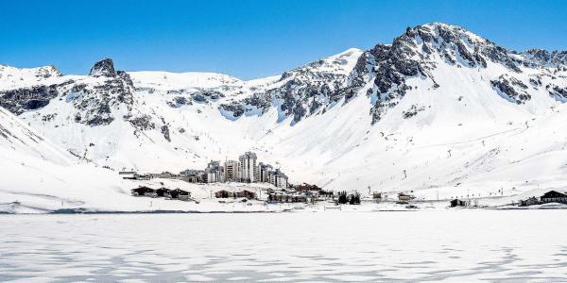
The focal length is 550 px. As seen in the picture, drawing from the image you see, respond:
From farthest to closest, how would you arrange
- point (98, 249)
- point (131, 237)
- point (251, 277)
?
point (131, 237) > point (98, 249) > point (251, 277)

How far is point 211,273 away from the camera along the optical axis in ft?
79.6

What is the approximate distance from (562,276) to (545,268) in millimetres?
3074

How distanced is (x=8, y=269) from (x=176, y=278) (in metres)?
7.91

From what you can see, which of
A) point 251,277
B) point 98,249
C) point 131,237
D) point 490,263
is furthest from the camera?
point 131,237

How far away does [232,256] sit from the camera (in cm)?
3225

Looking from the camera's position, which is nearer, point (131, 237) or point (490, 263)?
point (490, 263)

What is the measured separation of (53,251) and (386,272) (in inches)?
816

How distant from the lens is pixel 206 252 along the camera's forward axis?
34406mm

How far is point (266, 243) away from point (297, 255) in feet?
31.3

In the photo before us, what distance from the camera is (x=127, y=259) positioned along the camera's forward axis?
29.4m

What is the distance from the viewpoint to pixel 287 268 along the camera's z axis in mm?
26297

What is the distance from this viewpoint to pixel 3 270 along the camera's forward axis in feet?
78.2

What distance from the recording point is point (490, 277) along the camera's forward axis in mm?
22516

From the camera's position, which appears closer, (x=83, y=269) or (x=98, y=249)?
(x=83, y=269)

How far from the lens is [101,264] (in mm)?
27016

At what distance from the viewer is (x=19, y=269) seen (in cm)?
2431

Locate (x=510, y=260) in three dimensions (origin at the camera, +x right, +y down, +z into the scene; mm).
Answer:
(11931, 6276, 28875)

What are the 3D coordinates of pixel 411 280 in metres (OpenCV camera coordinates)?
(5.12, 5.58, 22.00)

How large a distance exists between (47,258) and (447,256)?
879 inches

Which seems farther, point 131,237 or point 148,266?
point 131,237

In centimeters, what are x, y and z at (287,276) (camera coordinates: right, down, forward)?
(18, 574, 2327)

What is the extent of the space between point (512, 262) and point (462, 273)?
5.27m
